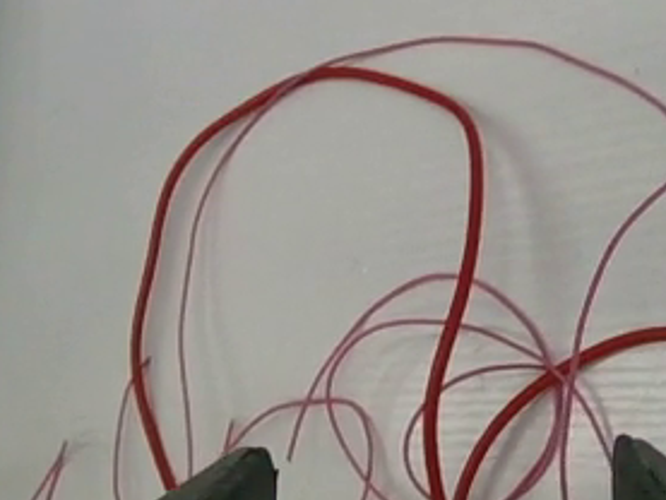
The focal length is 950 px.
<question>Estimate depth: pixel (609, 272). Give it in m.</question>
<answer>0.213</answer>
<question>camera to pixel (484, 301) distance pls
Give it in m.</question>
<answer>0.232</answer>
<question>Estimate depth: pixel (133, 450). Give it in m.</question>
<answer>0.300</answer>
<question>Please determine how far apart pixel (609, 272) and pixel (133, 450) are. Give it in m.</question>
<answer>0.162</answer>
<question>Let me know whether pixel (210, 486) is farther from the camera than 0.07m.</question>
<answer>yep</answer>
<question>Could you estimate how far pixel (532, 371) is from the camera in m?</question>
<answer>0.221</answer>
